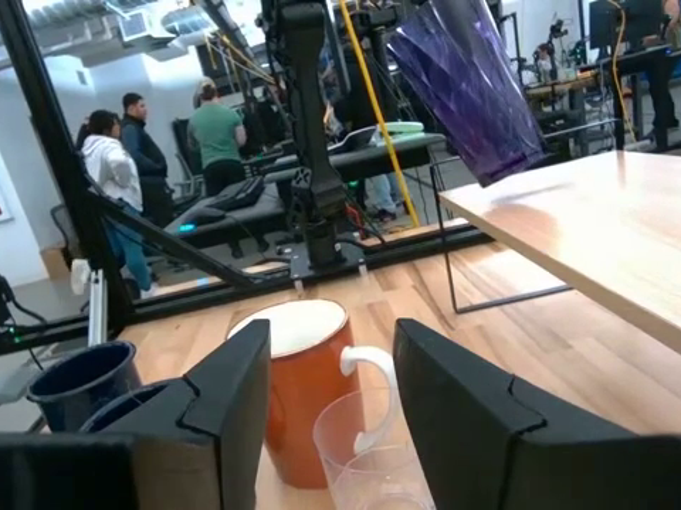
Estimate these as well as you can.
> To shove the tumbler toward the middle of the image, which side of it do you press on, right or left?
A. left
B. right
B. right
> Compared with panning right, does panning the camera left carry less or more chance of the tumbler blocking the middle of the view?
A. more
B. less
B. less
